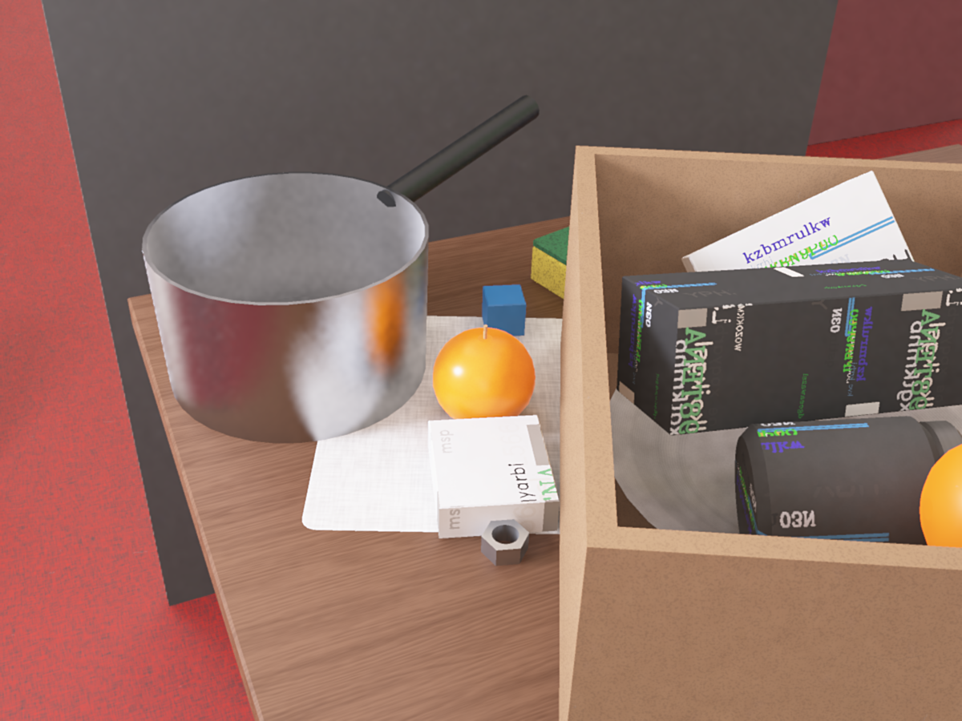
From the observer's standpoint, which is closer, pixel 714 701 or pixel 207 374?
pixel 714 701

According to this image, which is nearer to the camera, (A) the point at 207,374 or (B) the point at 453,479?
(B) the point at 453,479

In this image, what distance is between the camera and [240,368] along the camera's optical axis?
2.297ft

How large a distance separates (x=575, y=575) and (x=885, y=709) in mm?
147

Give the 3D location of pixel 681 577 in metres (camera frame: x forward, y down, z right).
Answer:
(0.427, 0.088, 0.081)

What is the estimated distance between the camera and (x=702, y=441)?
68.8 cm

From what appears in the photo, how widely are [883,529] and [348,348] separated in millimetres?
353

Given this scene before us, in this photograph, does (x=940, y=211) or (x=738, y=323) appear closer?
(x=738, y=323)

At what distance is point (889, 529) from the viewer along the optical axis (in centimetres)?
51.9

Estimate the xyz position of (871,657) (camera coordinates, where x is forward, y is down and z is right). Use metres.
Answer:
(0.447, 0.126, 0.165)

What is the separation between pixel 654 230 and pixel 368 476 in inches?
10.72

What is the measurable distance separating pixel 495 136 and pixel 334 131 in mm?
349

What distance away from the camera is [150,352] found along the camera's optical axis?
825 millimetres

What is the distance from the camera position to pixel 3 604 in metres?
1.432

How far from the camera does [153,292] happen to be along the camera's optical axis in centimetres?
72.2

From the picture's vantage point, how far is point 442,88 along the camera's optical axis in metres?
1.188

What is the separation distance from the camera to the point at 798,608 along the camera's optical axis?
17.04 inches
